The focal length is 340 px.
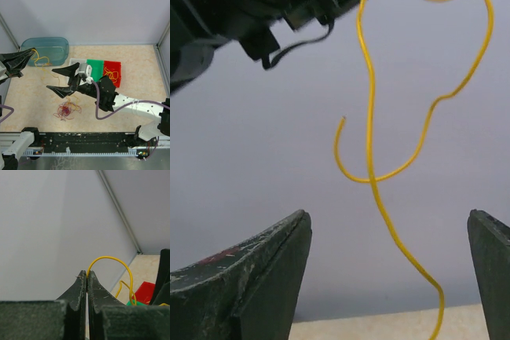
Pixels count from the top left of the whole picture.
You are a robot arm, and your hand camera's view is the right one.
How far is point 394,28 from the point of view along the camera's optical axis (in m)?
0.57

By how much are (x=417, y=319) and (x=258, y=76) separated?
548 millimetres

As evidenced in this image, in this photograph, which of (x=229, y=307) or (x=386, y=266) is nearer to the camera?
(x=229, y=307)

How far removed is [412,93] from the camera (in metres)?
0.61

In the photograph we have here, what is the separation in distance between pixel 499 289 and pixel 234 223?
2.052 feet

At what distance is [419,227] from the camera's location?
0.69 metres

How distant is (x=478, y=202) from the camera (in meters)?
0.68

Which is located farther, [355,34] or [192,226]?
[192,226]

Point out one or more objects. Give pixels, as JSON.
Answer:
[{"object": "yellow cable", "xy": [371, 177]}]

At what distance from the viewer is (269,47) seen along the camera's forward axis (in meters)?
0.28

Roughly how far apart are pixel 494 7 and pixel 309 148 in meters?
0.41

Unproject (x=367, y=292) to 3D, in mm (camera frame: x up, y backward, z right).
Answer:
(-265, -733, 61)

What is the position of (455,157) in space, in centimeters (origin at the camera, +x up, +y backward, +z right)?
(2.5, -64.6, 22.8)

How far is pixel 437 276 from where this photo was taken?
2.388 feet

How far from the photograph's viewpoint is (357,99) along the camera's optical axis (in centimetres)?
60.7

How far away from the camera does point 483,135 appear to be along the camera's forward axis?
0.63 m

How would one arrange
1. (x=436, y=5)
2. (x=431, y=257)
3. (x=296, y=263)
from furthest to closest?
(x=431, y=257) > (x=436, y=5) > (x=296, y=263)

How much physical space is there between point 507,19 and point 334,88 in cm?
33.6
